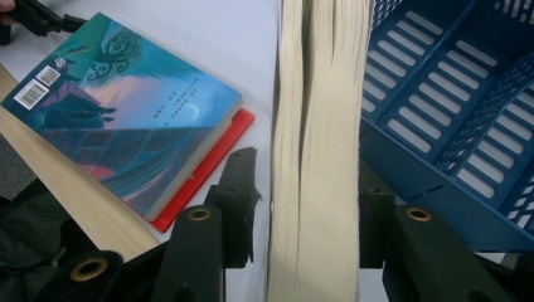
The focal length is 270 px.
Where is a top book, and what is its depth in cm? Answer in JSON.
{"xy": [134, 112], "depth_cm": 31.1}
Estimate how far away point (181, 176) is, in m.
0.297
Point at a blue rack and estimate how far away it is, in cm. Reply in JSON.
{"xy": [447, 135], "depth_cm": 33.3}
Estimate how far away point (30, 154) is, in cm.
36.5
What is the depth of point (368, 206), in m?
0.074
